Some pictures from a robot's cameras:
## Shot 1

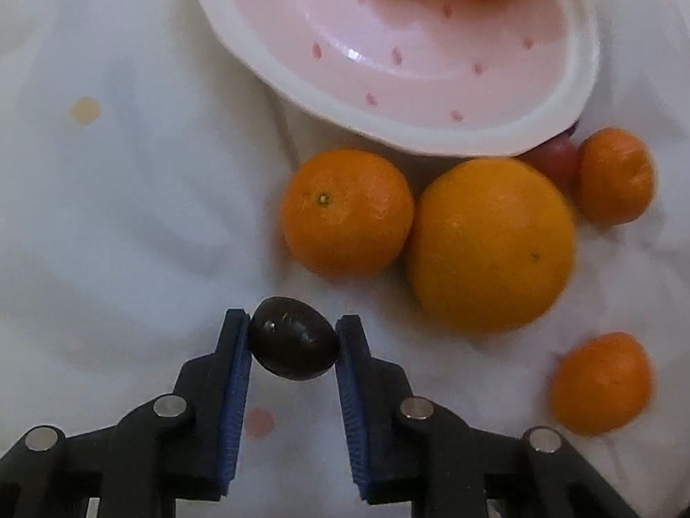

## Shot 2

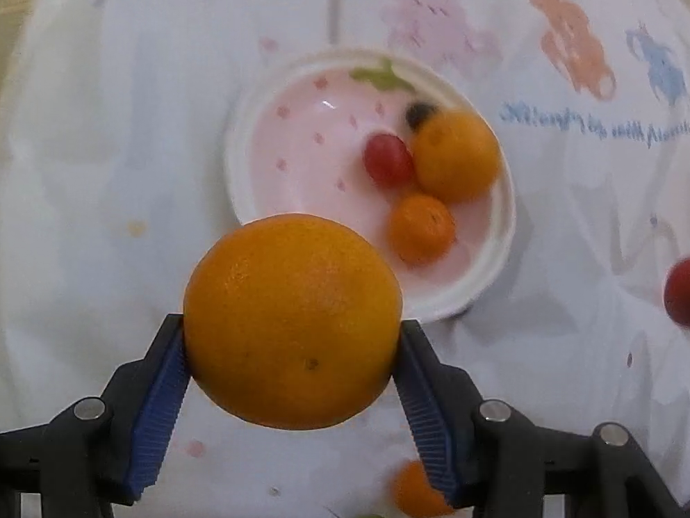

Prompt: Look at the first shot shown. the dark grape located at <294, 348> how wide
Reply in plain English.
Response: Close to 25 mm.

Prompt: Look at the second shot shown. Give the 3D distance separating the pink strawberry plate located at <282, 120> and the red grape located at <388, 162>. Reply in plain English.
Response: Roughly 75 mm in a straight line.

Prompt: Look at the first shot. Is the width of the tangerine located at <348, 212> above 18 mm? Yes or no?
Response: yes

